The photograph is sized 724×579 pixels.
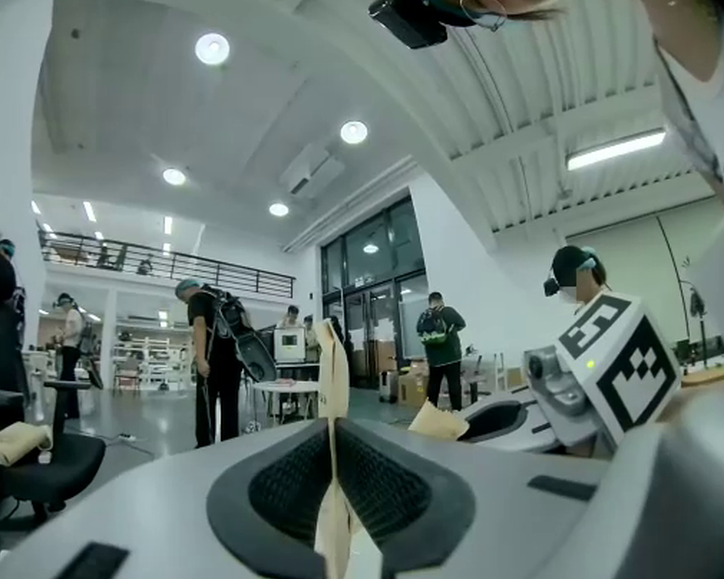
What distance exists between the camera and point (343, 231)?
6.038 m

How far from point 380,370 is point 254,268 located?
4.775 meters

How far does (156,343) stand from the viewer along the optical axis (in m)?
4.001

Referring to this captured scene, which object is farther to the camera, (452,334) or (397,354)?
(397,354)

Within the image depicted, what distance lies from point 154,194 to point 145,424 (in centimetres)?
595.2

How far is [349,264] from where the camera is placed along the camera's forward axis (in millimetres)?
5990

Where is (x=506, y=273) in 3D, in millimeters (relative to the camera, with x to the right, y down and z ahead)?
(2284, -294, 3193)

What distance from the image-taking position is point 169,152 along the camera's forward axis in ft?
11.779

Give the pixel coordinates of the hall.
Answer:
(208,364)

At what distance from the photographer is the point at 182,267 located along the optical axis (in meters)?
4.592

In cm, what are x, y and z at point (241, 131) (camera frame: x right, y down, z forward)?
(-253.6, -368.1, 386.8)

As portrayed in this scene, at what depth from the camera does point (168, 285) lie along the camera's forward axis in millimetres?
3977

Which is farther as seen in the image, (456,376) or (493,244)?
(493,244)

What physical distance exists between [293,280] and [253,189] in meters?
3.063

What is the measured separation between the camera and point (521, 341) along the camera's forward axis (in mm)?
2884

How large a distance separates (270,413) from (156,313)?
197.54 inches

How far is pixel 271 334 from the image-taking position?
278.5cm
